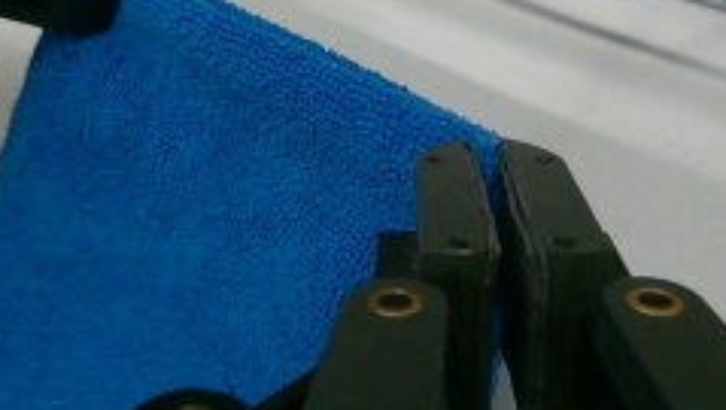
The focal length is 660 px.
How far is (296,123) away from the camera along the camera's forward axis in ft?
0.464

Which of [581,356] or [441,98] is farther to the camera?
[441,98]

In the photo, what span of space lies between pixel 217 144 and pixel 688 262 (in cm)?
11.4

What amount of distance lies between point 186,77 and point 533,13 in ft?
0.339

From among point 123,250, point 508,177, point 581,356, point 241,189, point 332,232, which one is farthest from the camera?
point 123,250

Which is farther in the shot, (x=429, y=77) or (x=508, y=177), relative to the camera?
(x=429, y=77)

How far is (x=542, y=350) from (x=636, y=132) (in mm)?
108

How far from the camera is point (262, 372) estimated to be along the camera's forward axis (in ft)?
0.493

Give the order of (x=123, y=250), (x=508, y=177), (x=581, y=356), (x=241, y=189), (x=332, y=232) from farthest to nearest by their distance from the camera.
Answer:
1. (x=123, y=250)
2. (x=241, y=189)
3. (x=332, y=232)
4. (x=508, y=177)
5. (x=581, y=356)

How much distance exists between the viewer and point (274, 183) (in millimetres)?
150

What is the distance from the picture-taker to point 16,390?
7.21 inches

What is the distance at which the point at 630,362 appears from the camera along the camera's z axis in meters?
0.061

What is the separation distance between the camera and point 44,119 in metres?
0.188

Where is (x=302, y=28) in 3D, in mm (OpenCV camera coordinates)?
(-20, -61, 225)

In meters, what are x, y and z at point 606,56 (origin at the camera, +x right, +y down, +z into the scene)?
(0.069, -0.042, 0.179)

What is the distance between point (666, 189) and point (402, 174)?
0.075m

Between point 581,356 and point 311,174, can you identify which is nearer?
point 581,356

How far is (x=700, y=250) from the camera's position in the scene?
5.72 inches

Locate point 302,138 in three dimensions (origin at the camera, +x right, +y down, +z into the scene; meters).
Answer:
(-0.012, -0.014, 0.141)

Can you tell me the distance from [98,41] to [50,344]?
81 millimetres

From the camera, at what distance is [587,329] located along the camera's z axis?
73mm

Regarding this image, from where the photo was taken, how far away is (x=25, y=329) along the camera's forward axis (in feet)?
0.619

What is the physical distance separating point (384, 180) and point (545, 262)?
0.177ft
